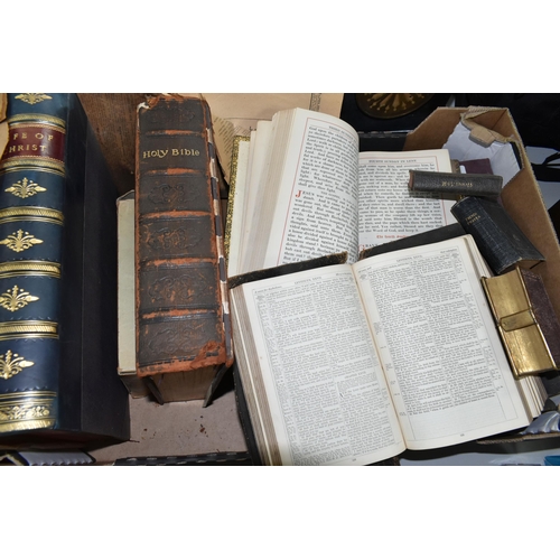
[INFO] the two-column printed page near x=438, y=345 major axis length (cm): 21.5
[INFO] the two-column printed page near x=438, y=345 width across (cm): 12.6
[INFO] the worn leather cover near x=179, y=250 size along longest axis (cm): 31.5
